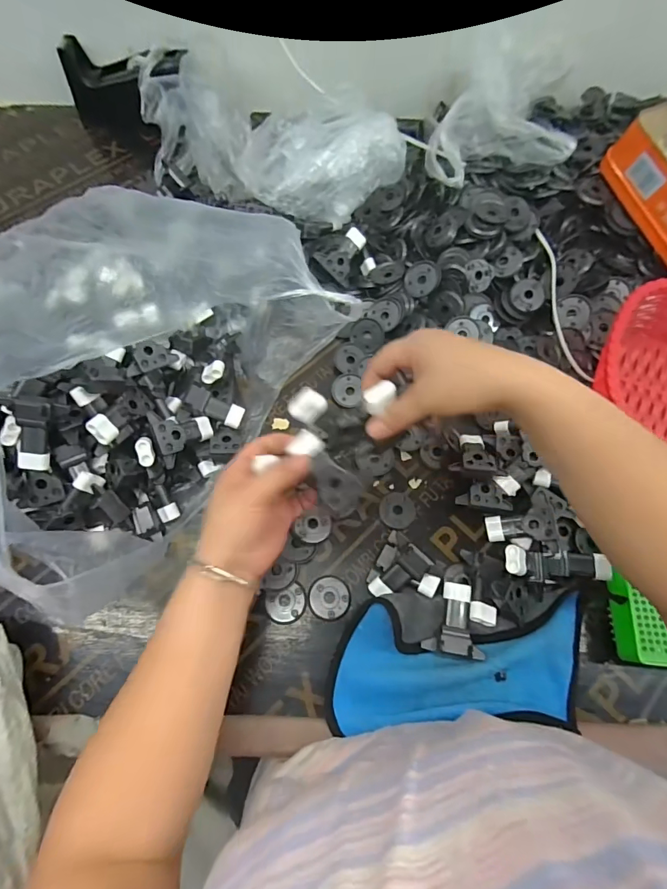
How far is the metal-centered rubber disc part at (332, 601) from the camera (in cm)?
41.8
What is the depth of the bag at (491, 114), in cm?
52.0
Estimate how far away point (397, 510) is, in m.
0.455
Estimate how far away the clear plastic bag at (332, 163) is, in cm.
54.1
